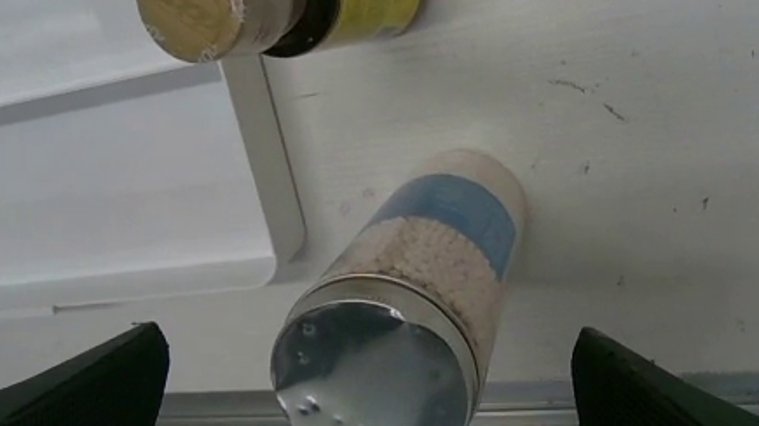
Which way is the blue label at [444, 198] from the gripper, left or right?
right
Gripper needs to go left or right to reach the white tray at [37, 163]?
left
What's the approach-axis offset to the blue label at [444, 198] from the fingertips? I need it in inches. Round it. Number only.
3
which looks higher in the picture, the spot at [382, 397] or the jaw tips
the jaw tips
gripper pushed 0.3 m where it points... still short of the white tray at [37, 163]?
nope
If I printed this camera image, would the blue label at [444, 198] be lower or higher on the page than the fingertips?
higher
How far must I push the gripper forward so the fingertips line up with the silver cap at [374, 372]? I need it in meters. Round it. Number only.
0.01
